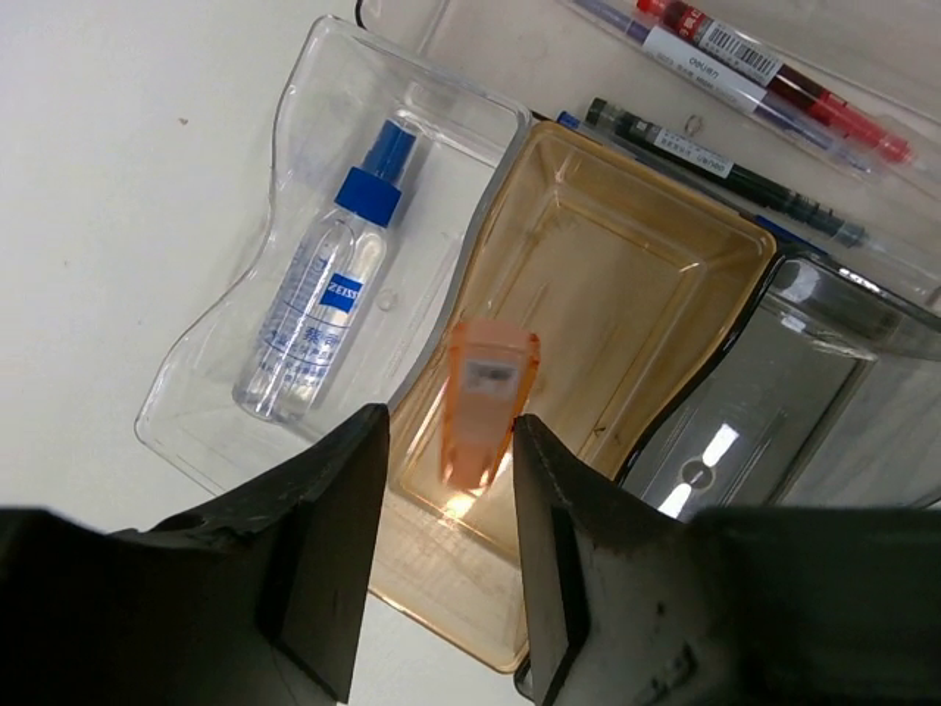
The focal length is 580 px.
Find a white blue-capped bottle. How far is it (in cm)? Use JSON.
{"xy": [309, 330], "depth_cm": 22.5}
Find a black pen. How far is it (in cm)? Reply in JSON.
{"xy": [612, 121], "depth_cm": 22.3}
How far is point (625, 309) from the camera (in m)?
0.233
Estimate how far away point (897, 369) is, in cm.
21.7
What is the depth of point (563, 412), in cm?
24.0
